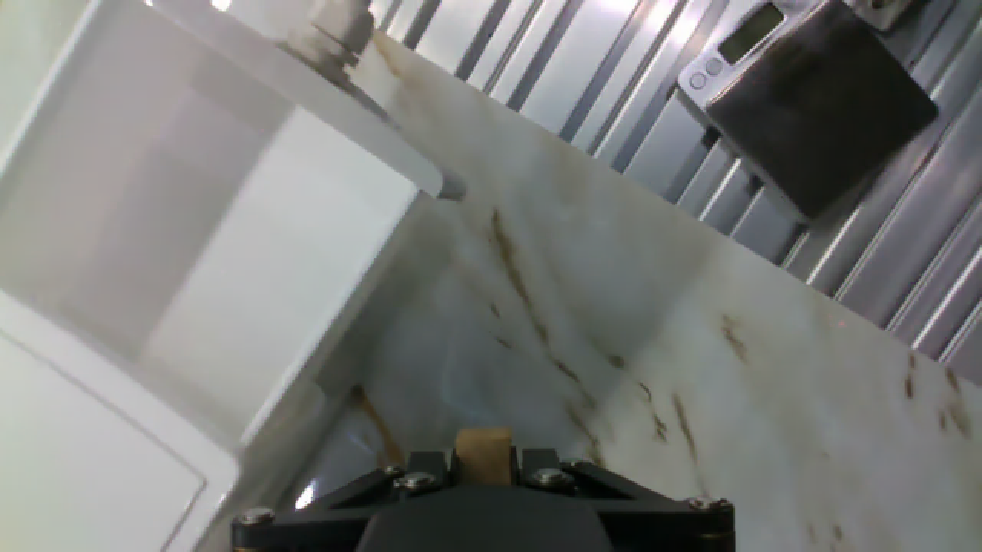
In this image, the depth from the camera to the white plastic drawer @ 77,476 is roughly 28.8 centimeters.
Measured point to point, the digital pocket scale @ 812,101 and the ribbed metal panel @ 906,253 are 11.6 centimeters apart.
